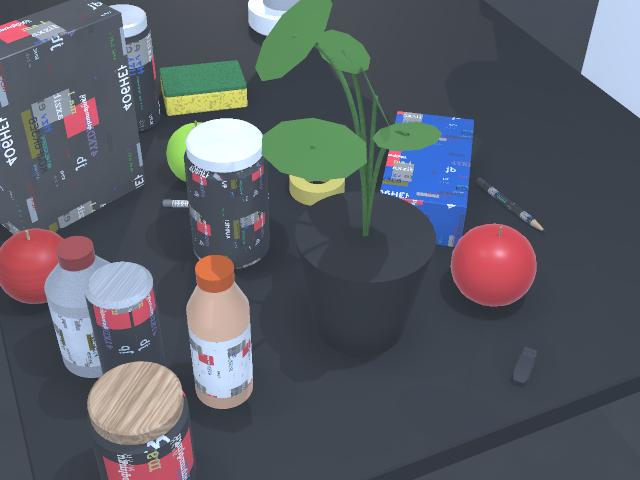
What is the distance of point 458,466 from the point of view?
5.028 feet

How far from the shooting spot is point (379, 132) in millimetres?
643

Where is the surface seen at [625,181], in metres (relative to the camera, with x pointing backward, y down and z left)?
(-1.000, -0.069, -0.360)

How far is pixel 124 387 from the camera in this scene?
0.620m

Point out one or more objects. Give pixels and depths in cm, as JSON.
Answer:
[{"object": "box", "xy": [434, 174], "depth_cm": 90.8}, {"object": "plug", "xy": [524, 366], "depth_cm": 76.9}]

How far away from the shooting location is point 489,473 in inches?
59.95

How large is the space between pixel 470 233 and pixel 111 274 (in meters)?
0.345

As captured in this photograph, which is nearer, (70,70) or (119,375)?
(119,375)

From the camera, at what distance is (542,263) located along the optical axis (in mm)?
887

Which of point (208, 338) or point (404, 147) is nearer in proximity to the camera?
point (404, 147)

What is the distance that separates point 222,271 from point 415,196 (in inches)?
11.37

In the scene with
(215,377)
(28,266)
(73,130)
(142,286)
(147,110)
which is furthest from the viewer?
(147,110)

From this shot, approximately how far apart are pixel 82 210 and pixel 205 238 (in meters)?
0.169

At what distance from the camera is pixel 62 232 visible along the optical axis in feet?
2.986

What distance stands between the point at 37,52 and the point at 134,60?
0.679 feet

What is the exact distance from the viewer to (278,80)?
1.162 m

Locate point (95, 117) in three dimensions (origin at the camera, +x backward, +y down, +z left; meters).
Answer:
(-0.877, -0.127, 0.232)

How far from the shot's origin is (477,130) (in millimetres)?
1076
